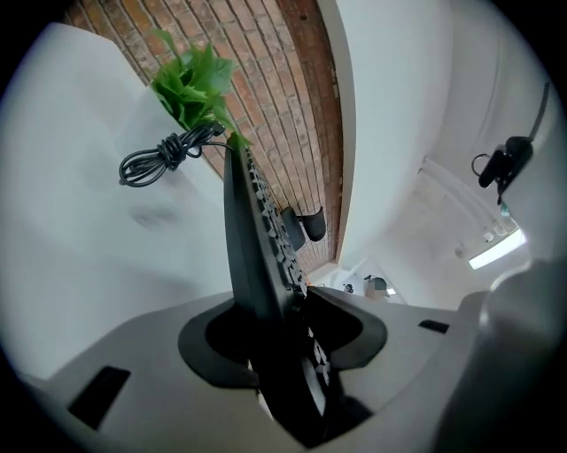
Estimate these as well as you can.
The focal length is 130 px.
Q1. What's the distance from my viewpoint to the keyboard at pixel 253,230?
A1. 9.6cm

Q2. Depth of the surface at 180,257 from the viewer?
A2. 14.1cm

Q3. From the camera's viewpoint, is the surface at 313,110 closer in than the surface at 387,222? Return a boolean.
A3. true

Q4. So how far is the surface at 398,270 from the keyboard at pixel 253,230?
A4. 328.8cm

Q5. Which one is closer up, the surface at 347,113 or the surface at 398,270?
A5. the surface at 347,113

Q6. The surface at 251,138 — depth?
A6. 50.0cm

